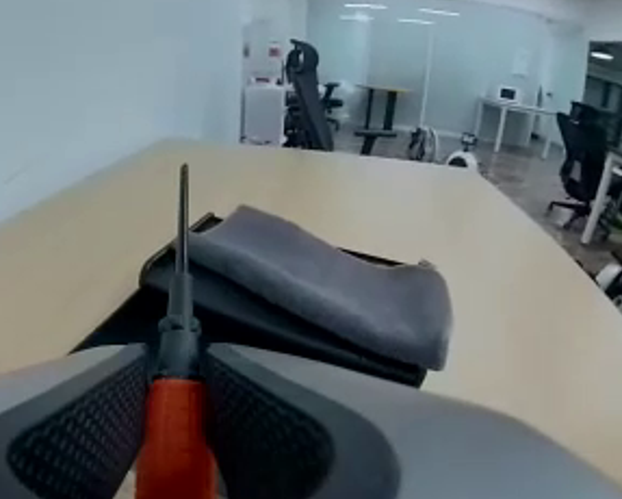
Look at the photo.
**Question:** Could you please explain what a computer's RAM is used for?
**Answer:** RAM temporarily stores the data and programs that a computer is currently using.

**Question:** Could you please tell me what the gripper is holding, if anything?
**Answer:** A red-handled screwdriver

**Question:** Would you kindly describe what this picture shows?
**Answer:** A gripper holds a tool above a light wooden table where a grey cloth lies on a flat black object, with office chairs and desks in the background.

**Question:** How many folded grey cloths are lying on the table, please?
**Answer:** There is one grey cloth on the table.

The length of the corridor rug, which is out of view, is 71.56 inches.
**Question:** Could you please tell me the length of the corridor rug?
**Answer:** 71.56 inches

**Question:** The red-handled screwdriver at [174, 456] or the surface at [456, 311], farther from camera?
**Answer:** The surface at [456, 311].

